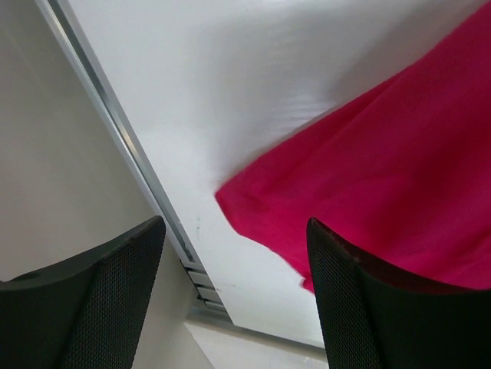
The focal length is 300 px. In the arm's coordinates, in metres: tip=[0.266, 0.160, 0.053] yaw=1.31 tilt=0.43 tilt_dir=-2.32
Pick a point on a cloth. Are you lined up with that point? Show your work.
Cloth: pixel (393, 169)
Spot straight below the gripper: (260, 176)
Offset right in the image ≈ 0.067 m
Offset up in the image ≈ 0.023 m
Image right, in the arm's axes = (cos(yaw), sin(yaw)) = (cos(1.31), sin(1.31)) = (0.258, 0.966)
Image up, in the arm's axes = (-sin(yaw), cos(yaw)) = (-0.966, 0.258)
Move = offset right × image right + offset up × image up = 0.067 × (0.258, 0.966) + 0.023 × (-0.966, 0.258) = (-0.005, 0.071) m
New position = tip + move = (0.266, 0.160) + (-0.005, 0.071) = (0.261, 0.231) m
Length of the move = √((-0.005)² + 0.071²) = 0.071 m
Lined up (within 0.02 m)? 0.071 ≥ 0.02, so no
